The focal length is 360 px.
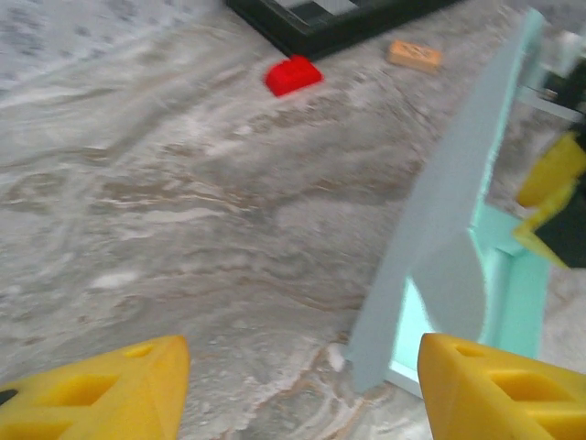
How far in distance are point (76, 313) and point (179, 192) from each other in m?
0.125

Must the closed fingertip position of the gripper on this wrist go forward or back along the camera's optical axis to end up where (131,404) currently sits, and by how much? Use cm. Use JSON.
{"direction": "back", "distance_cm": 2.8}

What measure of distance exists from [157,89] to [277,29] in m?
0.160

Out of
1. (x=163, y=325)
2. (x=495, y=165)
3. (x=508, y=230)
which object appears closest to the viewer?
(x=163, y=325)

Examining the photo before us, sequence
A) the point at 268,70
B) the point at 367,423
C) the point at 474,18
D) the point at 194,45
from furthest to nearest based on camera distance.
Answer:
the point at 474,18 → the point at 194,45 → the point at 268,70 → the point at 367,423

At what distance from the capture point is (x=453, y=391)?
7.3 cm

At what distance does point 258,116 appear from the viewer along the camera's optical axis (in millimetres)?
382

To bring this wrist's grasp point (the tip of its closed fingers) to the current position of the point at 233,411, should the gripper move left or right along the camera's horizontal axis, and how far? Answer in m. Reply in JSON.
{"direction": "left", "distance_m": 0.044}

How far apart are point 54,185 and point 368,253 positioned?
283 millimetres

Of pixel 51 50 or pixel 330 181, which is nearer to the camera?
pixel 330 181

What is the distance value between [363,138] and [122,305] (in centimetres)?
27.1

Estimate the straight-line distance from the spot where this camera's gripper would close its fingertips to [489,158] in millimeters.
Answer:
103

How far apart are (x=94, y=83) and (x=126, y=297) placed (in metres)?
0.259

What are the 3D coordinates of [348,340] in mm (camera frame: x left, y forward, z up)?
(-37, 264, -88)

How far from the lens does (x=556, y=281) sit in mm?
301

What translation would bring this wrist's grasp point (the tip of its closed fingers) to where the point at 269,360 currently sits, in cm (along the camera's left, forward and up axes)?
(2.1, 16.0, -6.4)

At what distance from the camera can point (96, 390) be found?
7.2cm

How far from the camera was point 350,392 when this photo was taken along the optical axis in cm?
24.4

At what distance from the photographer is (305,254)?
299mm

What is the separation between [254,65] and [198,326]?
311 millimetres

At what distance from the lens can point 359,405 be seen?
241 millimetres

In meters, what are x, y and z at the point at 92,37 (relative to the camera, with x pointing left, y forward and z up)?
(0.246, 0.424, 0.219)

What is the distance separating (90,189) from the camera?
1.044ft

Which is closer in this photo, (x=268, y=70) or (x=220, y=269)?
(x=220, y=269)

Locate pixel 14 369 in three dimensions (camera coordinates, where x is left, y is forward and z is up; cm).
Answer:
(18.9, 23.7, -10.0)

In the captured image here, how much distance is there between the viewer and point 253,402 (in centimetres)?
23.7

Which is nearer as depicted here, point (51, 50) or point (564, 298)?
point (564, 298)
